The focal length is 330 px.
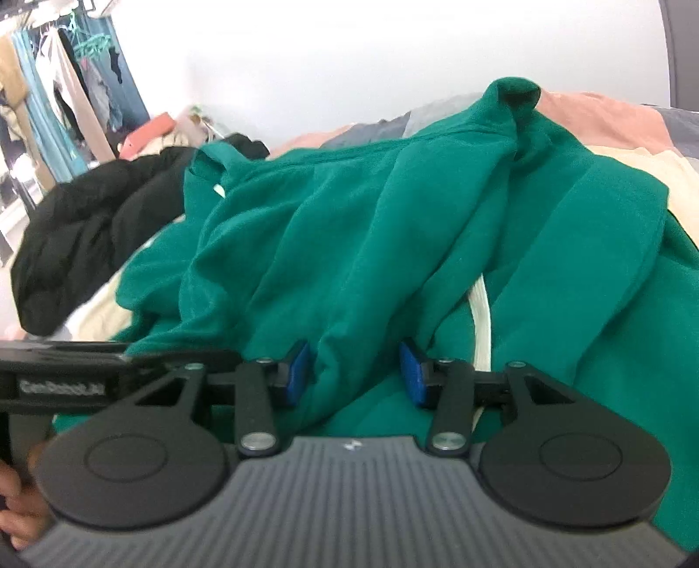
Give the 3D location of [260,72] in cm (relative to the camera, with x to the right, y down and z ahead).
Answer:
(-50.3, -110.6, 141.5)

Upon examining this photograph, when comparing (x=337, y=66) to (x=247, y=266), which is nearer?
(x=247, y=266)

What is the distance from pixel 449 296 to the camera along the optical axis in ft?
0.463

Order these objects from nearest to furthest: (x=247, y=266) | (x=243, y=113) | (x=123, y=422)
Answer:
(x=123, y=422) < (x=247, y=266) < (x=243, y=113)

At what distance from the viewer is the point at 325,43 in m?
1.230

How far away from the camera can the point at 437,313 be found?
0.141 m

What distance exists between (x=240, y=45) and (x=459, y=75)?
3.723 feet

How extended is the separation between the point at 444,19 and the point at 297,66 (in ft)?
2.491

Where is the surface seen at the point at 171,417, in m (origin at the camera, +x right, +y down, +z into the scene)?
(-0.042, 0.032, 0.061)

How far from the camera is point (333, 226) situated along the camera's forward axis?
0.542 feet

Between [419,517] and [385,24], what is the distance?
1575 mm

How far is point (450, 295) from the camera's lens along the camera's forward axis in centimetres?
14.1

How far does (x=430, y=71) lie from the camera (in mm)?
1194

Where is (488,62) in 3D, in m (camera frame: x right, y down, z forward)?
(0.575, -0.927, 1.066)

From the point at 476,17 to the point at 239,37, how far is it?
3.889ft

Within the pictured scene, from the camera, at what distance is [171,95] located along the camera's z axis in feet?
5.310

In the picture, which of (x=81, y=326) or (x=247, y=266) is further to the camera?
(x=81, y=326)

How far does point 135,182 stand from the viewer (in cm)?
60.5

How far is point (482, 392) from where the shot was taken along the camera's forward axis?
86mm

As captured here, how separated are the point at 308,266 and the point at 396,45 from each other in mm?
1447

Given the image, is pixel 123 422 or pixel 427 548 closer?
pixel 427 548

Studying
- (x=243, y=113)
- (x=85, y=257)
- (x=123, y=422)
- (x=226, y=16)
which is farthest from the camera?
(x=243, y=113)

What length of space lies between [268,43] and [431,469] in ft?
5.926
